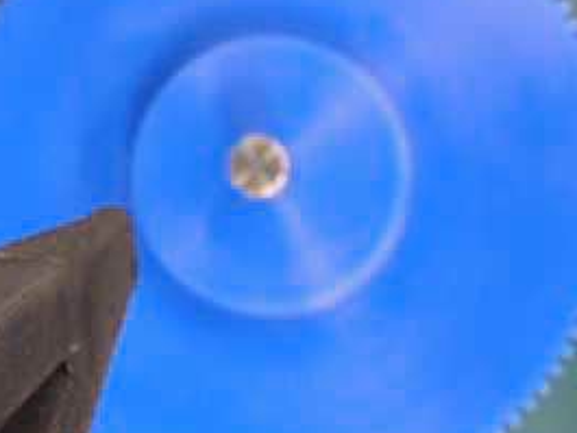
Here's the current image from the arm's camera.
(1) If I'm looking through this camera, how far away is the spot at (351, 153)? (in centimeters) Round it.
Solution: It's roughly 30 cm from the lens.
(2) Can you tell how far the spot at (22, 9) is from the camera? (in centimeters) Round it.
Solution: The camera is 31 cm from the spot at (22, 9).
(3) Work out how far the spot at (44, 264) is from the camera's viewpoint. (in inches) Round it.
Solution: Maybe 6 in.
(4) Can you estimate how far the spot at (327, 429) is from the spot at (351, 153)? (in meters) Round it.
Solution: roughly 0.06 m
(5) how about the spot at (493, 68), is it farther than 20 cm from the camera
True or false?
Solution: True.
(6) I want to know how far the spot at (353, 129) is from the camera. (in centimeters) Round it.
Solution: About 30 cm from the camera.
